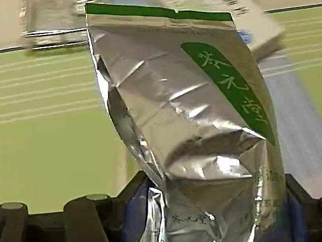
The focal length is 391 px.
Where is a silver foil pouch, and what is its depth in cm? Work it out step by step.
Pixel: (188, 112)
Opposite edges: (135, 159), (274, 113)
Size in the image = √((274 − 135)² + (159 − 113)²) = 146 px
Real size ≈ 5.2 cm
Depth = focal length × real size ÷ size in the image = 391 × 5.2 ÷ 146 = 13.9 cm
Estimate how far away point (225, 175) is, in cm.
12.4
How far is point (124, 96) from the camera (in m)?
0.14
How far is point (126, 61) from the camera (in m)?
0.14
